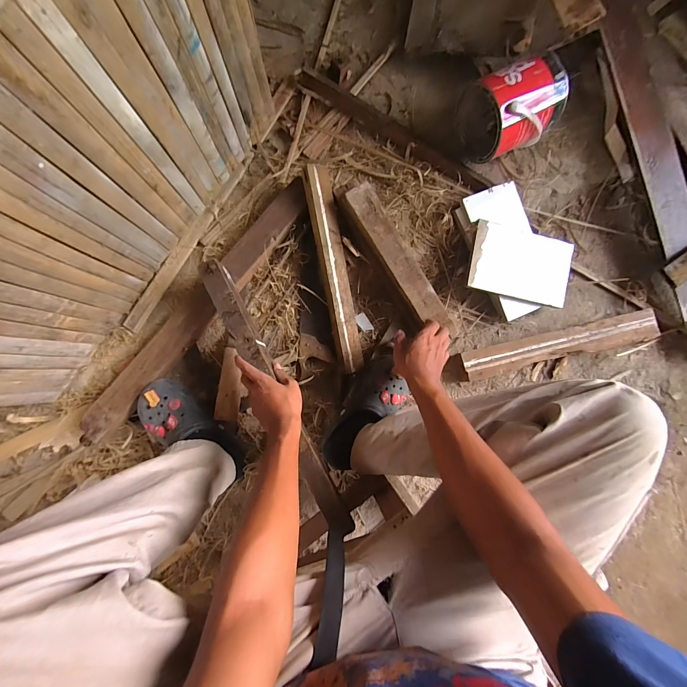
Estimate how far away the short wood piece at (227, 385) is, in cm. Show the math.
Edges: (234, 349), (221, 421)
True span ~ 15.5 cm
Span in the image = sqrt((234 - 221)**2 + (421 - 349)**2) = 73 px
Focal length ~ 320 px
Distance from the camera = focal length * true span / span in the image = 320 * 15.5 / 73 = 67.9 cm
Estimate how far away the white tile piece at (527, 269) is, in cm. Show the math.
Edges: (472, 252), (569, 277)
True span ~ 22.0 cm
Span in the image = sqrt((569 - 472)**2 + (277 - 252)**2) = 100 px
Distance from the camera = focal length * true span / span in the image = 320 * 22.0 / 100 = 70.4 cm
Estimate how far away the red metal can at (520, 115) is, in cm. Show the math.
Edges: (455, 129), (570, 86)
True span ~ 26.0 cm
Span in the image = sqrt((570 - 455)**2 + (129 - 86)**2) = 123 px
Distance from the camera = focal length * true span / span in the image = 320 * 26.0 / 123 = 67.6 cm
